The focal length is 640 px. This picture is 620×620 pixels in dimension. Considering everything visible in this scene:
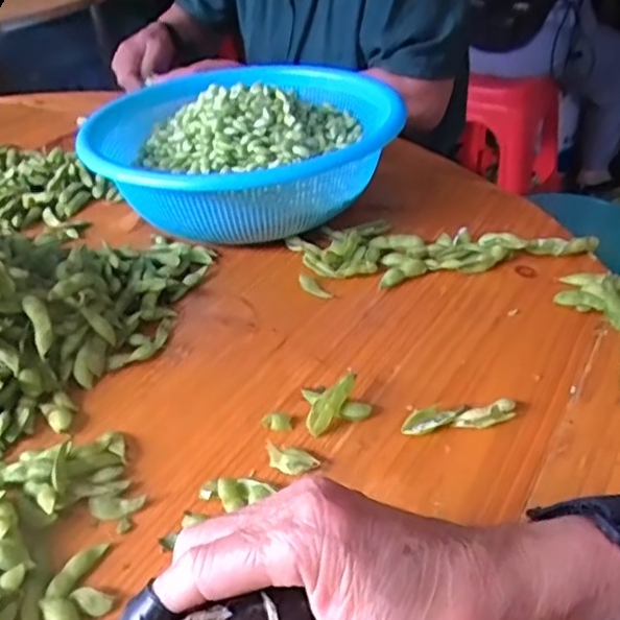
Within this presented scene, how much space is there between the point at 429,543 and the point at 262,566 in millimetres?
58

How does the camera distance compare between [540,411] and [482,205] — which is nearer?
[540,411]

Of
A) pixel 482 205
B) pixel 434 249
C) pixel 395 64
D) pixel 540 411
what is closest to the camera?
pixel 540 411

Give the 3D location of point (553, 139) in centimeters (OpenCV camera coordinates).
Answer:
(85.1, -59.6, 225.1)

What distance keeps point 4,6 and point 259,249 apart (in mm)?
2022

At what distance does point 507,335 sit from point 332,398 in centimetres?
14.5

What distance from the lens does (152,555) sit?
32.6 centimetres

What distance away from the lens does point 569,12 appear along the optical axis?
1459 mm

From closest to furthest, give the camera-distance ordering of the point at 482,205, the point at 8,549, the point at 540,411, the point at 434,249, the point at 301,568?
the point at 301,568, the point at 8,549, the point at 540,411, the point at 434,249, the point at 482,205

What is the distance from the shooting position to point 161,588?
0.220 meters

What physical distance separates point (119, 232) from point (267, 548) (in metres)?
0.462

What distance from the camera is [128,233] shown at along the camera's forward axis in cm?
60.5

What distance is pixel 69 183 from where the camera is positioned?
67.0cm

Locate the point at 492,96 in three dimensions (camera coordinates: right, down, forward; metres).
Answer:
(0.495, -0.580, 1.753)

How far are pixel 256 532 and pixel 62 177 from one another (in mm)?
549

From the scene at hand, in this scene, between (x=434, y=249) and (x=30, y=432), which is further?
(x=434, y=249)

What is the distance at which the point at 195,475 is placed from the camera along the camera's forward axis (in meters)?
0.366

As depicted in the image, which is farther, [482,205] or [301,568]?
[482,205]

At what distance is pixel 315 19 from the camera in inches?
32.72

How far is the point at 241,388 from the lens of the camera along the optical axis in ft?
1.395

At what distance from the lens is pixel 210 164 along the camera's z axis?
1.894 ft

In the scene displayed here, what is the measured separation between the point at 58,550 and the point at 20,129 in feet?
2.275

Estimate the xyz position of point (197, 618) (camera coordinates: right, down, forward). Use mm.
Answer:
(-38, 103, 216)
